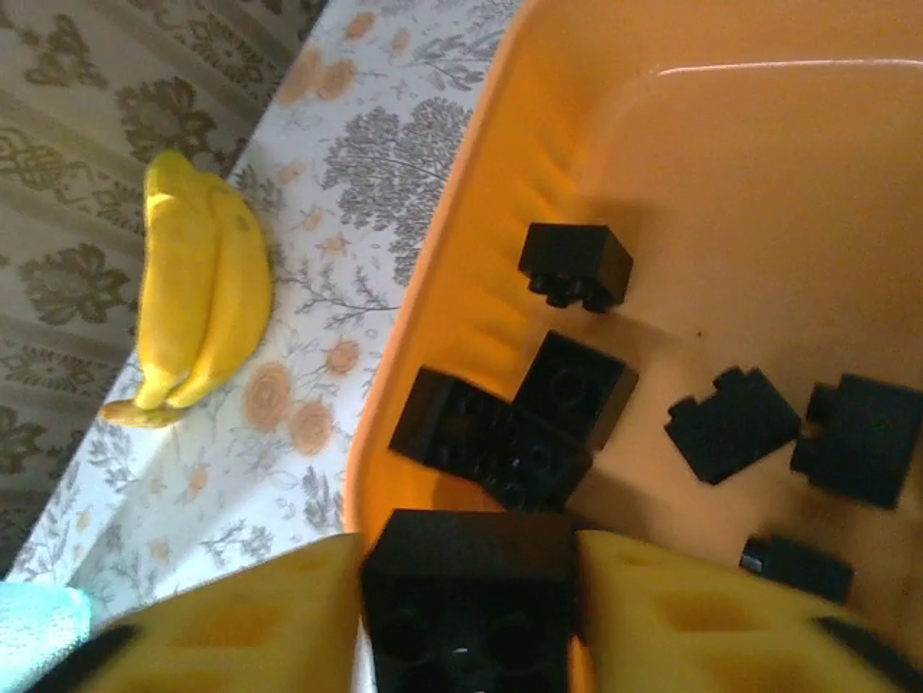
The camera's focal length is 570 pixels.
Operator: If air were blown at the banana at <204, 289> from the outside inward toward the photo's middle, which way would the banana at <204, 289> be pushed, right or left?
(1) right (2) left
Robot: (1)
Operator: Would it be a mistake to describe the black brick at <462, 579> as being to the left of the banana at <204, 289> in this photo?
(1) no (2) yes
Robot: (2)
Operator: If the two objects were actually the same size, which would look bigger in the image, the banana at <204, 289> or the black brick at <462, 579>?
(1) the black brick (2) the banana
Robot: (1)
